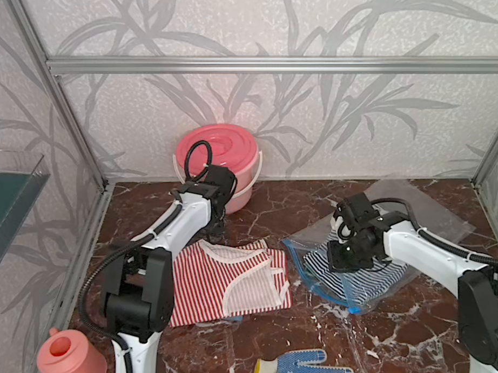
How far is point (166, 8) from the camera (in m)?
0.884
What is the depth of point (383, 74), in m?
1.016
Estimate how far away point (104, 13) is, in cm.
88.6
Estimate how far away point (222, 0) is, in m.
0.872
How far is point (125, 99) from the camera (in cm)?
105.3
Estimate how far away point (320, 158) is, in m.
1.218
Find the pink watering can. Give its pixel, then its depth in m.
(67, 358), 0.765 m
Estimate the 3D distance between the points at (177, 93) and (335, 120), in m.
0.434
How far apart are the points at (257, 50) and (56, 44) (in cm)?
47.1
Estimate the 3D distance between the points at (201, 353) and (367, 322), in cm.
38.7
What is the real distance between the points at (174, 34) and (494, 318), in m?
0.858
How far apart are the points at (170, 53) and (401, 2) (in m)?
0.542
